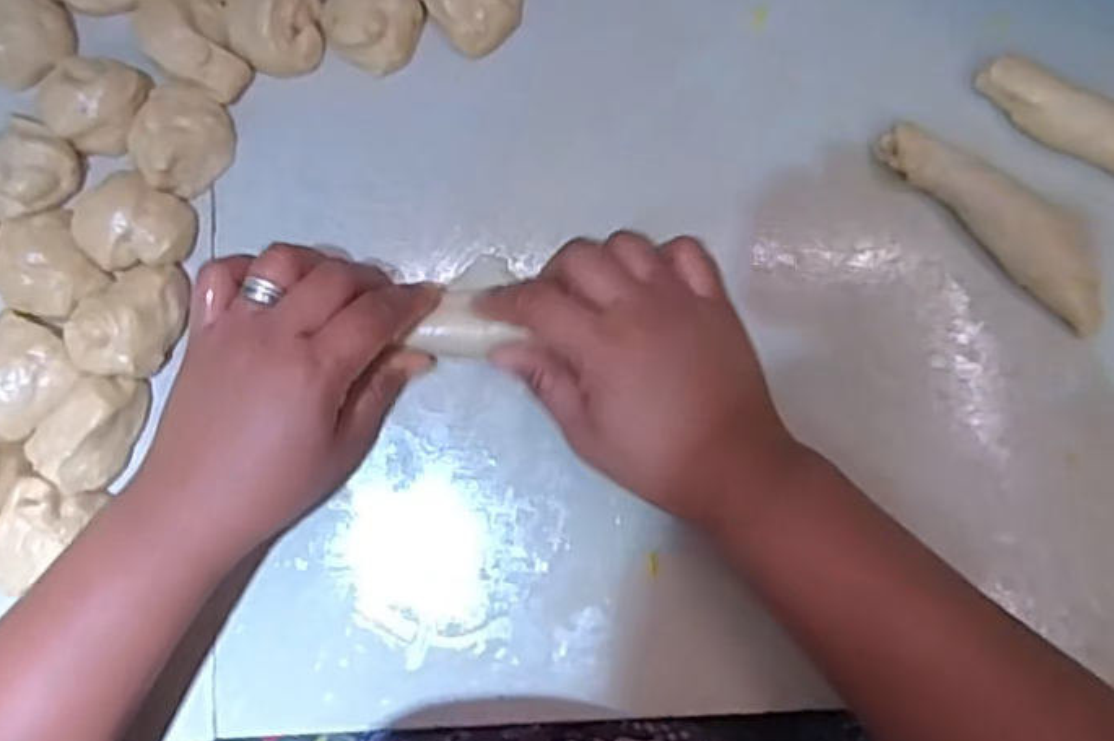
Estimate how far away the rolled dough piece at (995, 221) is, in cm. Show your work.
Edge pixels: (882, 131), (1101, 323)
True size ≈ 12.9 cm
Size in pixels = √((1101 - 882)² + (323 - 131)²) = 291 px
Focal length ≈ 920 px
Distance = focal length × true size / size in pixels = 920 × 12.9 / 291 = 40.8 cm
